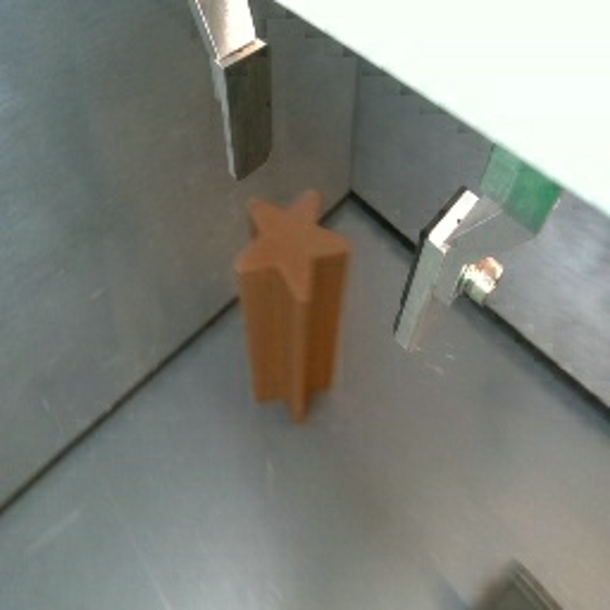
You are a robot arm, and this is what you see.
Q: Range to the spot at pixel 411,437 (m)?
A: Around 0.238 meters.
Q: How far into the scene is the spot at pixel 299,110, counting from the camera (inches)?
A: About 11.3 inches from the camera.
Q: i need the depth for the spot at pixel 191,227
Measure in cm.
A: The camera is 25.7 centimeters from the spot at pixel 191,227.
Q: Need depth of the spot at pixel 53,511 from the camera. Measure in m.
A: Estimated at 0.215 meters.
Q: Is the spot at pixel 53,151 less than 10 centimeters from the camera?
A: No
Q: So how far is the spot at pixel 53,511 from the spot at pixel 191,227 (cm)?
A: 15.3 centimeters or so.
